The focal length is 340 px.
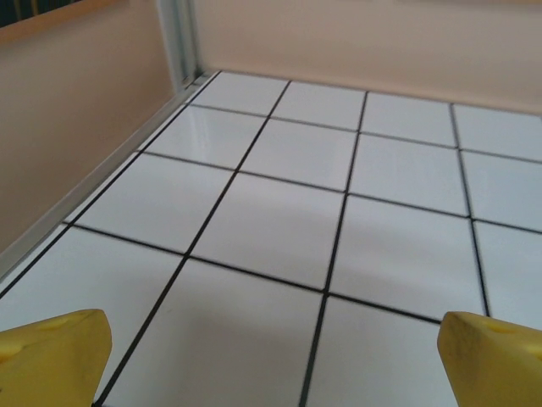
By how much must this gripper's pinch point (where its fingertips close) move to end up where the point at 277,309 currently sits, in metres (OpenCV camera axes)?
(0.004, 0.031, 0.115)

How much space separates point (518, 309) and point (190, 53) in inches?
18.34

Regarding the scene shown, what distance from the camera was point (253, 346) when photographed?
0.632ft

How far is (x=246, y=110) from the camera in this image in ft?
1.271

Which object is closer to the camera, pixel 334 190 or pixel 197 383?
pixel 197 383

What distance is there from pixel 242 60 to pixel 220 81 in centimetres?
6.6

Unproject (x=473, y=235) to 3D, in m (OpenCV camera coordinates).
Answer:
(0.156, 0.023, 0.254)

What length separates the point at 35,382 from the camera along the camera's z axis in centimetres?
6.7

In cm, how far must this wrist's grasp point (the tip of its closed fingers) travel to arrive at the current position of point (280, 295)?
12.5

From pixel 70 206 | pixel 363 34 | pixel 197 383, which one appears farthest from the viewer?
pixel 363 34

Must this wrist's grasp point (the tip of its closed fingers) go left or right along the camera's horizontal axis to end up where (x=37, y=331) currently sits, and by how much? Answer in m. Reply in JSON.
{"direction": "left", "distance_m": 0.055}

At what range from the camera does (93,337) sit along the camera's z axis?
0.285 feet

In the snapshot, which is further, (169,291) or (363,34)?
(363,34)

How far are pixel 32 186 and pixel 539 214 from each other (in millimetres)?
421

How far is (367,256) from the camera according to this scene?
0.239 metres

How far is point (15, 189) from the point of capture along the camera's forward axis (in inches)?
10.55

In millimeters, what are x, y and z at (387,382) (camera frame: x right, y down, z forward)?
(64, 95, 179)

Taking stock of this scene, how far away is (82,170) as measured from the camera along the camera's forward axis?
1.069ft

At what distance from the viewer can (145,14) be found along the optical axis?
0.401m

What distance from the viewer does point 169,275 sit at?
22.7 cm

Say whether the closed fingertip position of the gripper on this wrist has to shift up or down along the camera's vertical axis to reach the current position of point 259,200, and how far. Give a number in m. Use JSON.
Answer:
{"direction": "up", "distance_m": 0.038}

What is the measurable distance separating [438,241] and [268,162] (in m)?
0.159

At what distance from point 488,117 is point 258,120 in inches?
10.31

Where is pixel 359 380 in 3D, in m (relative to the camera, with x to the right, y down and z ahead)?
(0.049, 0.094, 0.179)

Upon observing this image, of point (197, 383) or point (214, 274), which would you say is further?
point (214, 274)

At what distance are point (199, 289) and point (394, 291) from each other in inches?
5.03

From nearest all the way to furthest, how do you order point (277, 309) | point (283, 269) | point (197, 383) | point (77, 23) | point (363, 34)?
1. point (197, 383)
2. point (277, 309)
3. point (283, 269)
4. point (77, 23)
5. point (363, 34)
